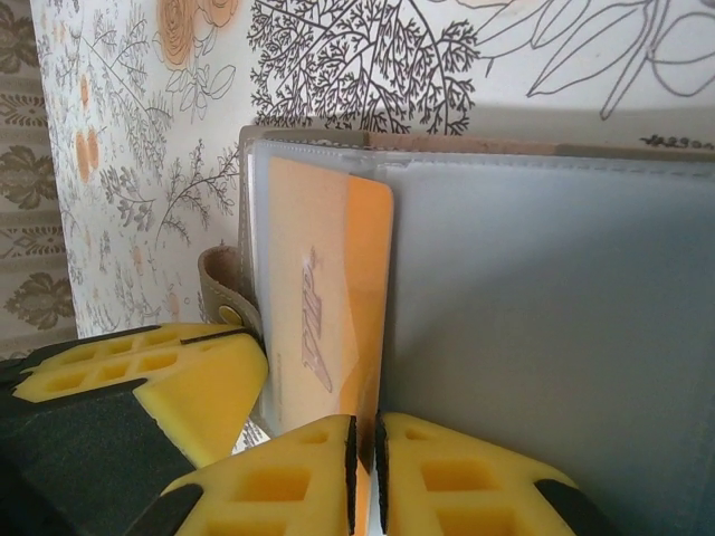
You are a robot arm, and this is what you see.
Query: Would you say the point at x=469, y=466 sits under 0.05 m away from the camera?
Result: No
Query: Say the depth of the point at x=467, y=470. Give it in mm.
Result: The camera is 71 mm from the point at x=467, y=470.
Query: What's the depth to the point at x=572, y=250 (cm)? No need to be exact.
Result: Somewhere near 6 cm.
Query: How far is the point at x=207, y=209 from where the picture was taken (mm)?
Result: Approximately 172 mm.
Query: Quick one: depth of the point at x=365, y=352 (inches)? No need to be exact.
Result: It's 4 in away.
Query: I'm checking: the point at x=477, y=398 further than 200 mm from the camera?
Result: No
